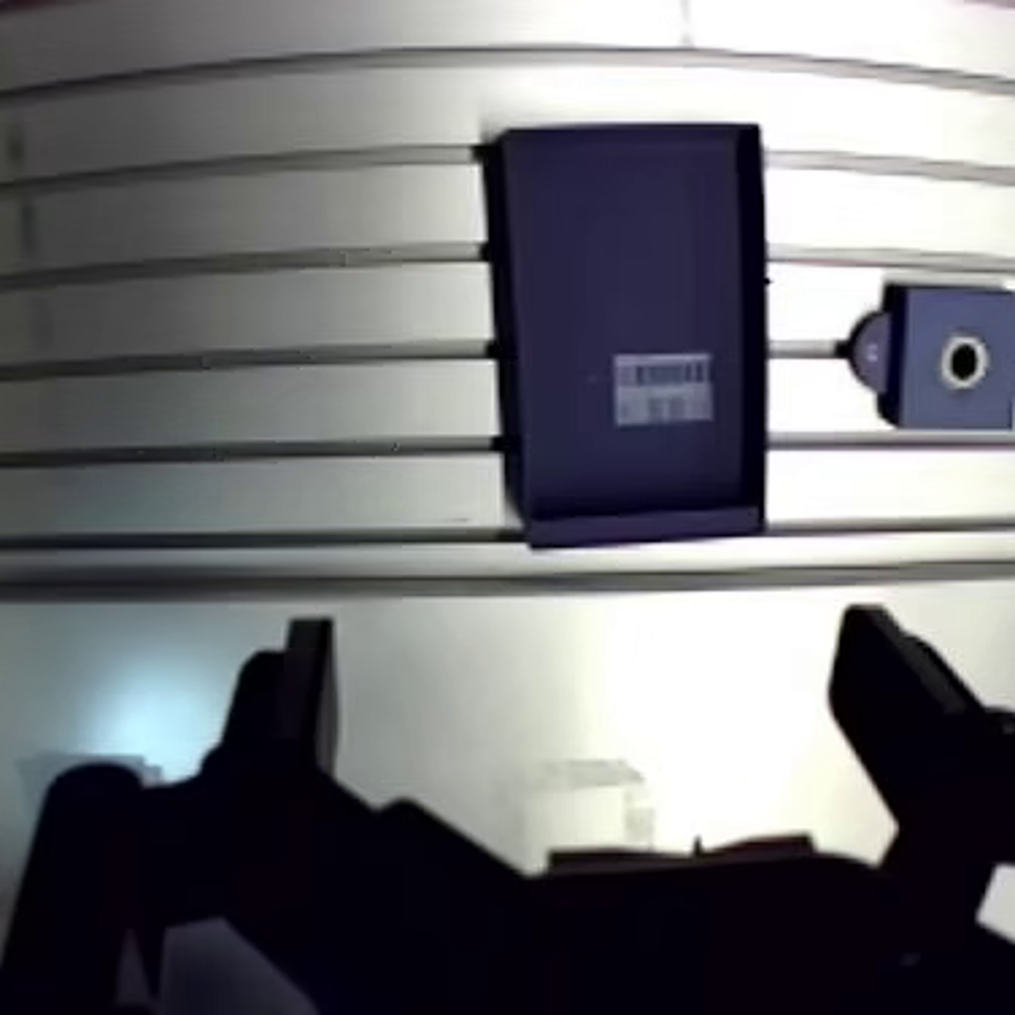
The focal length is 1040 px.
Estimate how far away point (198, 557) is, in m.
0.567
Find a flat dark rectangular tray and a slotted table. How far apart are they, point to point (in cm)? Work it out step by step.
Flat dark rectangular tray: at (630, 327), depth ~ 50.6 cm
Slotted table: at (190, 295), depth ~ 51.7 cm
Gap across the image ~ 22.4 cm
Depth gap = 51.7 - 50.6 = 1.1 cm
Distance = sqrt(gap across the image**2 + depth gap**2) = sqrt(22.4**2 + 1.1**2) = 22.4 cm
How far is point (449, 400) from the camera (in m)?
0.530
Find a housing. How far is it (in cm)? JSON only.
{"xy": [951, 360], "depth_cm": 49.3}
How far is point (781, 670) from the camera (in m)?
0.562
